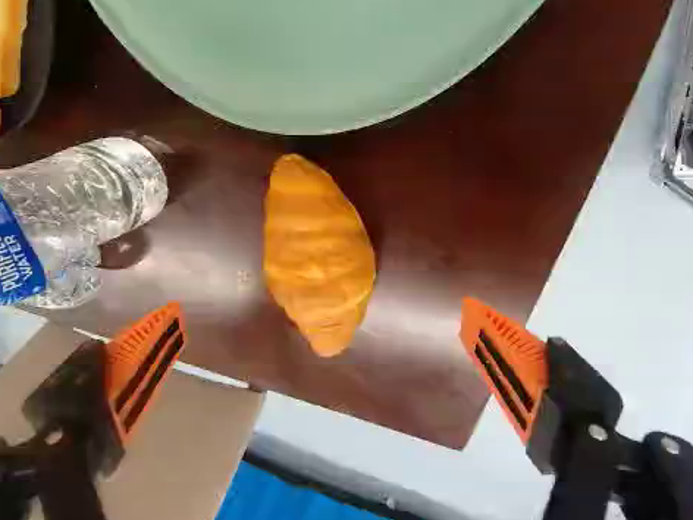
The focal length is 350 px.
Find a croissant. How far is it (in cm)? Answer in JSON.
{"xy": [319, 266], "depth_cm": 19.4}
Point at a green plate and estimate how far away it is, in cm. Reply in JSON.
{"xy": [300, 2], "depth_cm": 16.4}
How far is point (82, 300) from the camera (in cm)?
29.5
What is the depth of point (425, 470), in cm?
150.7
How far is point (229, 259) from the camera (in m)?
0.267
